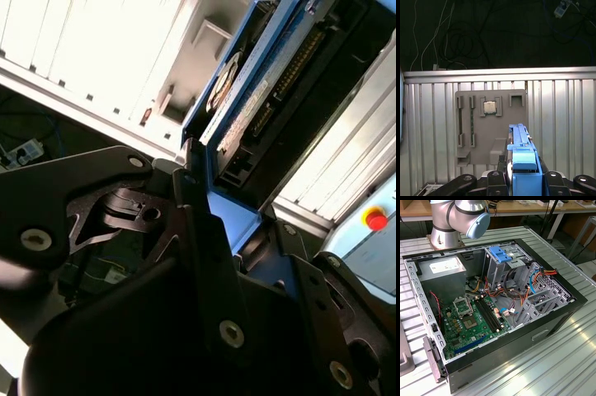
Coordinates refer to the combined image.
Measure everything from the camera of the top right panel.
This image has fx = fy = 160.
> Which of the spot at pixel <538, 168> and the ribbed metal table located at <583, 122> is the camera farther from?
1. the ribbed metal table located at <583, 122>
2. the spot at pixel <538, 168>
1. the ribbed metal table located at <583, 122>
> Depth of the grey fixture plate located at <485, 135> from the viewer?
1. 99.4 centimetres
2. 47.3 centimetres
2. 47.3 centimetres
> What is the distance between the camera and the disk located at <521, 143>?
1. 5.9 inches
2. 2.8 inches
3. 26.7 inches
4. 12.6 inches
1. 5.9 inches
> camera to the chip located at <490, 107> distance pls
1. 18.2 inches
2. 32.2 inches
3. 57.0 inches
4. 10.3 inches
1. 18.2 inches
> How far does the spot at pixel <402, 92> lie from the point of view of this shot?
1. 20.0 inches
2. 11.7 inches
1. 20.0 inches
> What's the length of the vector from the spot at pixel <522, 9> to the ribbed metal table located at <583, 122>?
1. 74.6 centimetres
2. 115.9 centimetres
2. 115.9 centimetres
